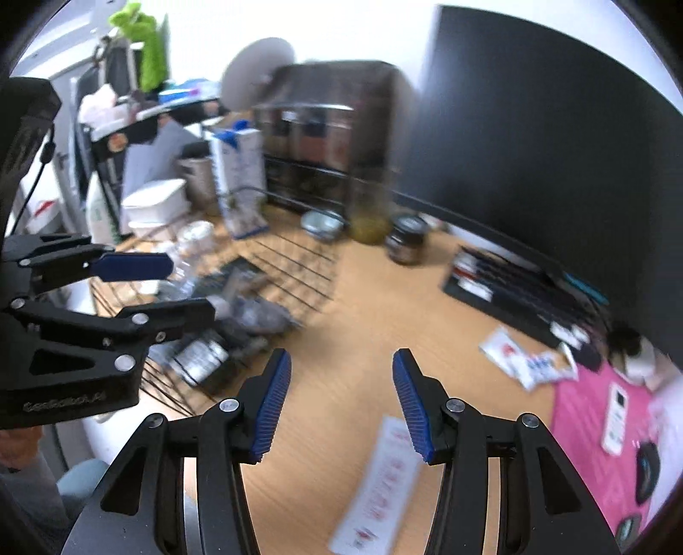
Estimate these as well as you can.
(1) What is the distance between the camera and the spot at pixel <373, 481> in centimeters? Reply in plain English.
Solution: The depth is 19.2 centimeters.
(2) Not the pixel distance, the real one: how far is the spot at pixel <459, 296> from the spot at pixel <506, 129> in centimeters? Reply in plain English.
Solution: Estimated: 24.2 centimeters.
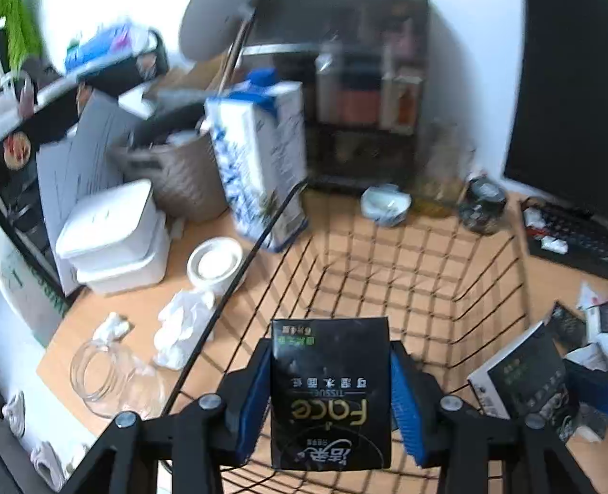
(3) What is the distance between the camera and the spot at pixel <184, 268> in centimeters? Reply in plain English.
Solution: The depth is 37.1 centimeters.
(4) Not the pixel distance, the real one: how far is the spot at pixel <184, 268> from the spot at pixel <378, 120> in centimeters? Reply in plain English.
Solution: Estimated: 32.0 centimeters.
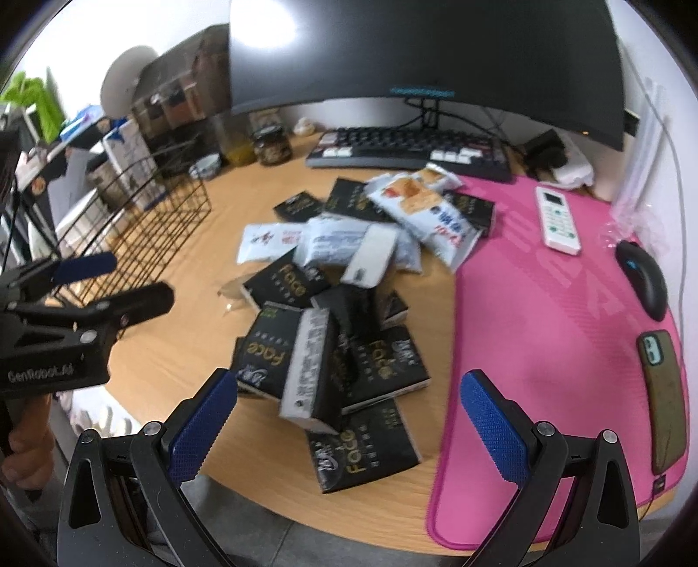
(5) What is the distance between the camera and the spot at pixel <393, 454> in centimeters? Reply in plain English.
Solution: The depth is 13.8 centimeters.
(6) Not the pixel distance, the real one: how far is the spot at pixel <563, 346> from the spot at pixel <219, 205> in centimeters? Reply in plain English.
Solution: Estimated: 47.2 centimeters.
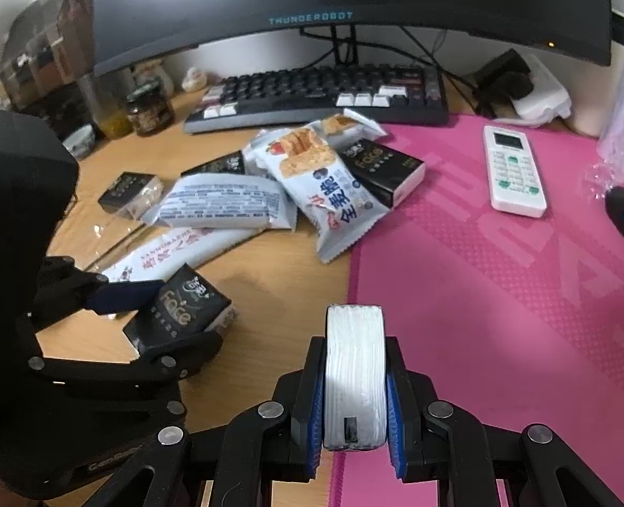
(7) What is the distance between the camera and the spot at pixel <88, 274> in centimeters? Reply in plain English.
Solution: The depth is 15.6 centimeters.
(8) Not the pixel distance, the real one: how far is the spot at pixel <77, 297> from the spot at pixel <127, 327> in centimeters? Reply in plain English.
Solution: Estimated: 4.2 centimeters.
